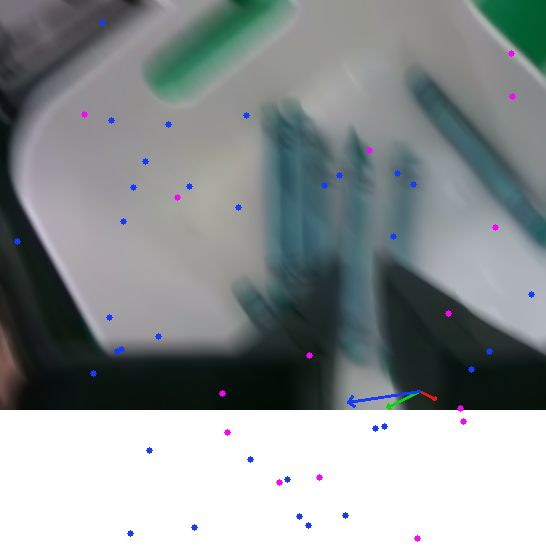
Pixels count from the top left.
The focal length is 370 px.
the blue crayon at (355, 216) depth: 153 mm.
